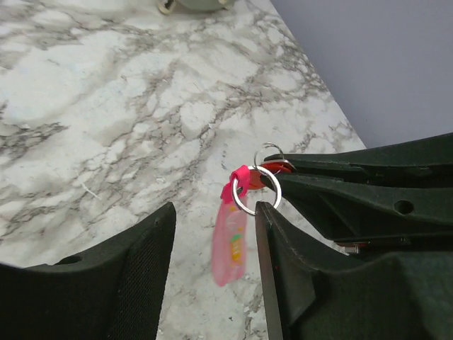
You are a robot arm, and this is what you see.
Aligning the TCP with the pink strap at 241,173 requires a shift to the right.
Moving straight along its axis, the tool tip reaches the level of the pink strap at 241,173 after 21 mm.
